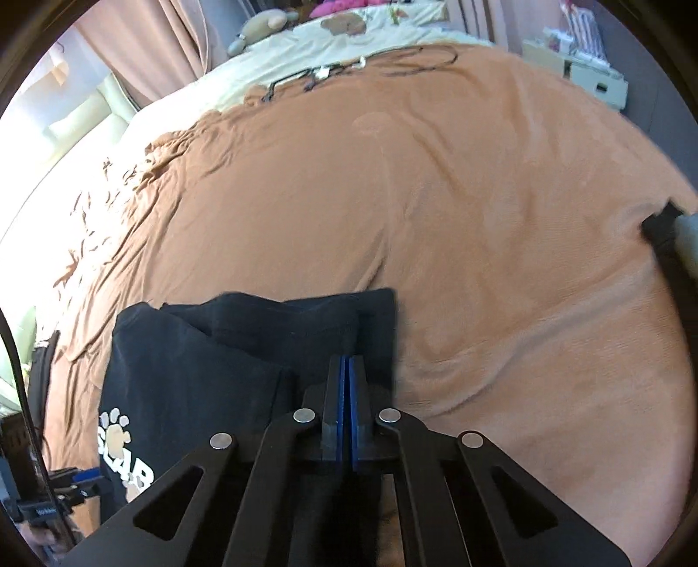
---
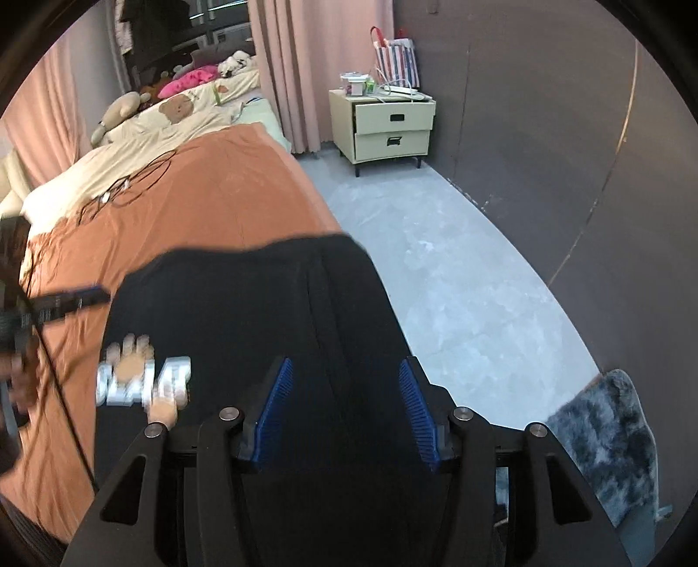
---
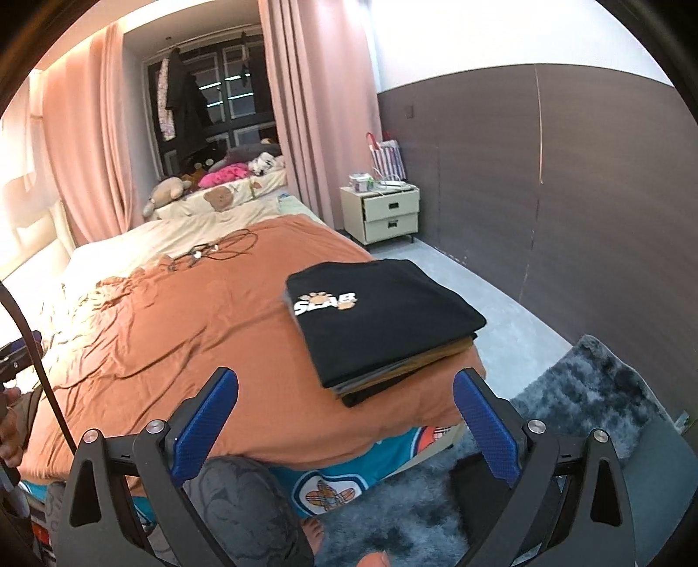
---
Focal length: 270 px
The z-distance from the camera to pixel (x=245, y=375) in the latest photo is 430 mm.
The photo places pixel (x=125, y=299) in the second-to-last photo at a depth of 271 mm.
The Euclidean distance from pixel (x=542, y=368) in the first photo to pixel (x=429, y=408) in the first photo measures 92 mm.
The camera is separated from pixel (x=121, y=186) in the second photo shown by 495 mm.
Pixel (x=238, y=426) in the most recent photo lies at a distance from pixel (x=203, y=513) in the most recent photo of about 154 mm.
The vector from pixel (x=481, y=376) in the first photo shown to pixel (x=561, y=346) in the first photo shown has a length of 72 mm.
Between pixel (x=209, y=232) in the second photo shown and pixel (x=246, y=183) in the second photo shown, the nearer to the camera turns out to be pixel (x=209, y=232) in the second photo shown.
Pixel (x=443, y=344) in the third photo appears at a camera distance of 368 mm.
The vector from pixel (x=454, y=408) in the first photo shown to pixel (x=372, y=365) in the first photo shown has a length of 67 mm.
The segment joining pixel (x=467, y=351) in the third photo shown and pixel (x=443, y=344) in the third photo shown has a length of 58 mm.
